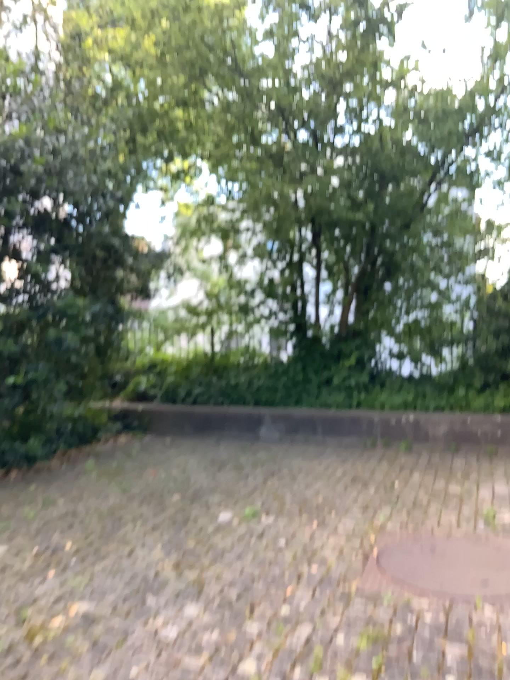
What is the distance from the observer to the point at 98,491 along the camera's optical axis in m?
4.19

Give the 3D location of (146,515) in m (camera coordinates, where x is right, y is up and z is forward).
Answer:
(-0.70, -1.19, 3.72)

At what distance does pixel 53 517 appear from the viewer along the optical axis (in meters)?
3.66

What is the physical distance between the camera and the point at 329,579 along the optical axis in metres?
2.83

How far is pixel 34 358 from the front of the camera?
4551mm

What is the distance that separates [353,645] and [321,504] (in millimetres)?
1717

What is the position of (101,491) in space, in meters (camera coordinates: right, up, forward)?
(-1.12, -1.17, 4.19)

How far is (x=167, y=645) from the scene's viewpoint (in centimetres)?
224

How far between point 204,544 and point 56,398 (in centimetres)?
195

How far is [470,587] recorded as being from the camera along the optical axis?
107 inches

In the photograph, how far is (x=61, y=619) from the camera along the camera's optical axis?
96.4 inches

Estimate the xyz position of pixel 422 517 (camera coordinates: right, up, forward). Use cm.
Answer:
(109, -120, 369)

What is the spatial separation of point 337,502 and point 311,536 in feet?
2.14

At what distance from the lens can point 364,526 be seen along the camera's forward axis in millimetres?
3561

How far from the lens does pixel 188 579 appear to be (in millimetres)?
2826
